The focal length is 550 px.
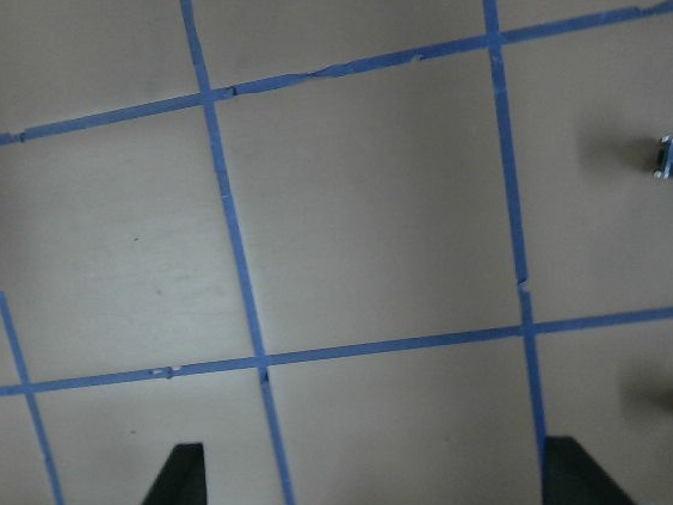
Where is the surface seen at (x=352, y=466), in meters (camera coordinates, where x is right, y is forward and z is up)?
(0.015, 0.522, -0.202)

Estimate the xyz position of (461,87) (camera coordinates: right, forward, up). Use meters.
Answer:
(0.099, 0.439, 0.131)

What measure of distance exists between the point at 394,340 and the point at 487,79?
0.232 metres

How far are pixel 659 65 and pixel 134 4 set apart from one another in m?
0.422

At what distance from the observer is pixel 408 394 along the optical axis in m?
0.499

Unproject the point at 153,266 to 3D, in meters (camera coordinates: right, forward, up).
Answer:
(-0.168, 0.506, -0.013)

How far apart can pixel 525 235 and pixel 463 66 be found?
0.146m

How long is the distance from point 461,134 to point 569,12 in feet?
0.391

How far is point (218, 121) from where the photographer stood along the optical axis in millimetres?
470

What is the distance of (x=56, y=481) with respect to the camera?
0.571 m

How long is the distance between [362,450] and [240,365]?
5.45 inches

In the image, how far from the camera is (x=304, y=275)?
489mm

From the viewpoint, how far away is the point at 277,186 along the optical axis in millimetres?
475

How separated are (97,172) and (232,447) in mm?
287

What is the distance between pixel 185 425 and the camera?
1.759 feet

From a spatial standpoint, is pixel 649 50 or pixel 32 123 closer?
pixel 649 50

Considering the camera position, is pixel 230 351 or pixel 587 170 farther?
pixel 230 351

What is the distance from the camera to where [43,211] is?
0.509 m

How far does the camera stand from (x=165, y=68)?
467 mm

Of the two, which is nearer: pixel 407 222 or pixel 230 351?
pixel 407 222

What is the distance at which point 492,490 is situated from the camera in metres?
0.508
